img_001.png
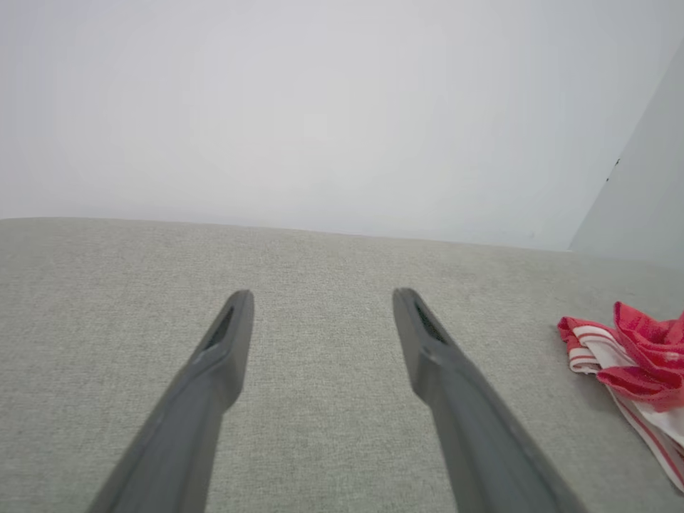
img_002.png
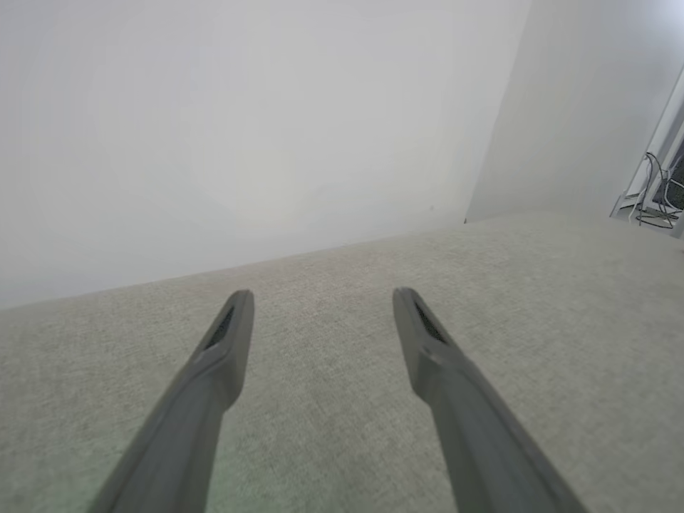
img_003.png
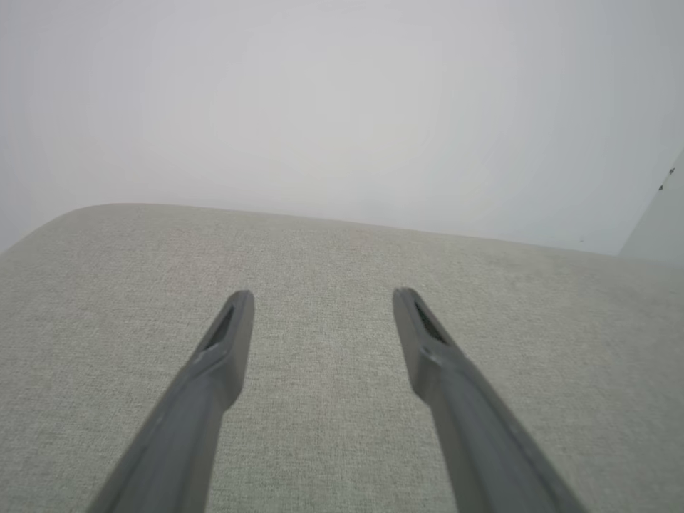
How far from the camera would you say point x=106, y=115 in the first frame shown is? 18.7 inches
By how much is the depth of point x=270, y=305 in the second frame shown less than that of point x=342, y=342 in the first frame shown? 2.3 inches
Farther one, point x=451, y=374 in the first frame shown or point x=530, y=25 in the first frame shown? Point x=530, y=25 in the first frame shown
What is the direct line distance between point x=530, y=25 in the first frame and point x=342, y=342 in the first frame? 22.8 inches
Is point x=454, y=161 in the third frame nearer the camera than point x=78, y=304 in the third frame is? No
